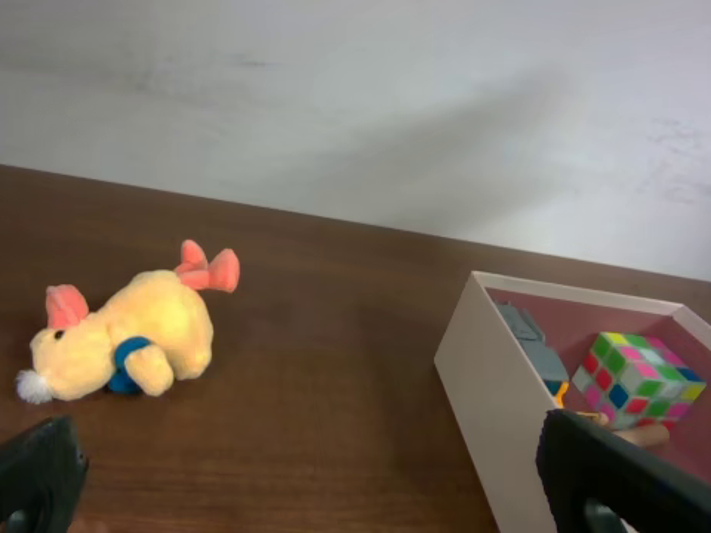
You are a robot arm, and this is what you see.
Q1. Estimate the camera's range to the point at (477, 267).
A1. 61.2 centimeters

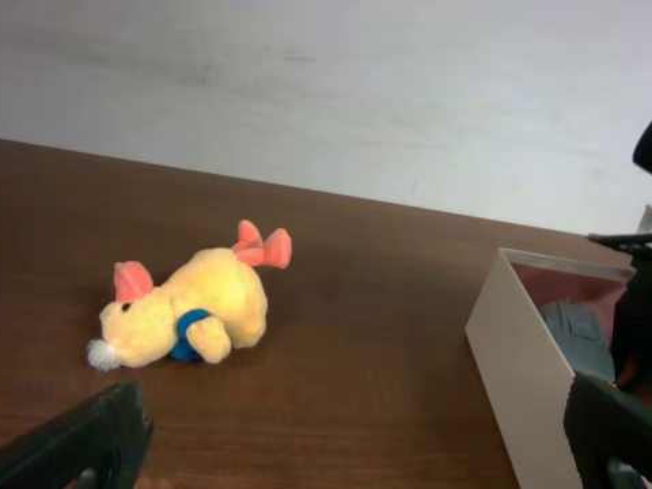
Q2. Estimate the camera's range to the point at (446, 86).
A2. 55.2 centimeters

